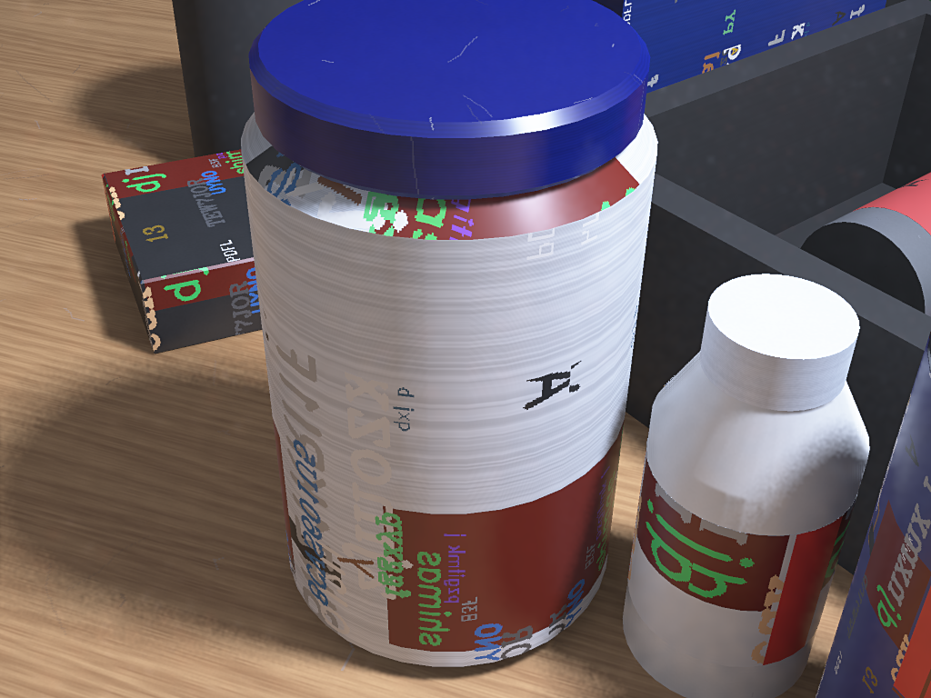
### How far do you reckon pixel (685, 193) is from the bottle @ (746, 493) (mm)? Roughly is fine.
113

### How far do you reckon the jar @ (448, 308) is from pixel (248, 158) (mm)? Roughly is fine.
51

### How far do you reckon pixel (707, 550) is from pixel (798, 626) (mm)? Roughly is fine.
34

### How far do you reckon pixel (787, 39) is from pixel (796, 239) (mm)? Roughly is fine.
88

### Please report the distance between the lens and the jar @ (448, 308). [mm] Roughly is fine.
210

